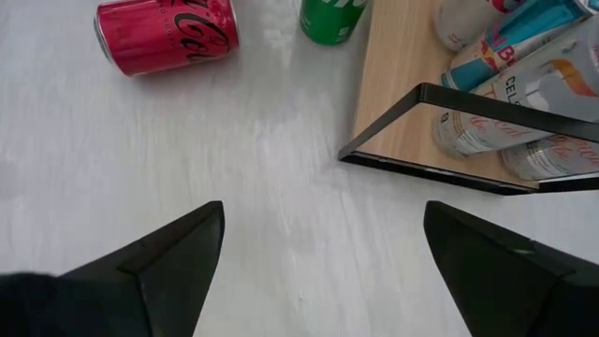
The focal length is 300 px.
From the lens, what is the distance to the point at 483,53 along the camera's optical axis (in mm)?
263

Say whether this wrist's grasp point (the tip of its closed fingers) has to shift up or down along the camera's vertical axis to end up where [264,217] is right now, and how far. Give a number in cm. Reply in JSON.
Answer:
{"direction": "down", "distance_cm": 3.2}

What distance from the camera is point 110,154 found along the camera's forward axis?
1.016 feet

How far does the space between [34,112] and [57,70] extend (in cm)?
5.0

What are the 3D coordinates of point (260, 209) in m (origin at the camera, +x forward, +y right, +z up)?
(0.317, -0.038, -0.042)

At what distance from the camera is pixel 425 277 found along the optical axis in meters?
0.324

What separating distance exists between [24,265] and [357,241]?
323 mm

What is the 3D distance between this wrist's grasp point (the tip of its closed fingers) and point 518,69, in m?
0.199

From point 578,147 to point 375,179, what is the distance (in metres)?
0.169

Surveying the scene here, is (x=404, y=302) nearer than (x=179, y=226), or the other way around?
(x=179, y=226)

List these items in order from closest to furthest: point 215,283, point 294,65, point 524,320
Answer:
1. point 524,320
2. point 215,283
3. point 294,65

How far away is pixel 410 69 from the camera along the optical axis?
0.313 meters

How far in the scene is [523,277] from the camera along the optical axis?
0.067 meters

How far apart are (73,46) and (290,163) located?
265 mm

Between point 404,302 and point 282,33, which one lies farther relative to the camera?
point 282,33

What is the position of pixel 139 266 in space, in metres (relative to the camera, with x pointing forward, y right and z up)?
(0.062, -0.032, -0.020)

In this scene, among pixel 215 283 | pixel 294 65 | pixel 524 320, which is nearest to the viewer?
pixel 524 320

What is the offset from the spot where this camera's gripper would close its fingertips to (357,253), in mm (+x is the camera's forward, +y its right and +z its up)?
(211, 52, -70)

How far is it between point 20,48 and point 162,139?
0.583 feet

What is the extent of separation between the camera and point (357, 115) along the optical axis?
300mm

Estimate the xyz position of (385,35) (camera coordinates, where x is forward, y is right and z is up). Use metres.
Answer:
(0.317, 0.091, 0.139)

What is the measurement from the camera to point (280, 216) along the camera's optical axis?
12.53 inches

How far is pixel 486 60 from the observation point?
0.260 metres

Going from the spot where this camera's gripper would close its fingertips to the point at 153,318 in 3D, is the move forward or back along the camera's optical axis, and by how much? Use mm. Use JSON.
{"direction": "back", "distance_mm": 45}

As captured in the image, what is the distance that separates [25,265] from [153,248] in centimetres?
31.6

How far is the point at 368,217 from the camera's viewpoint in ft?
1.078

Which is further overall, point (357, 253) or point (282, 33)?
point (282, 33)
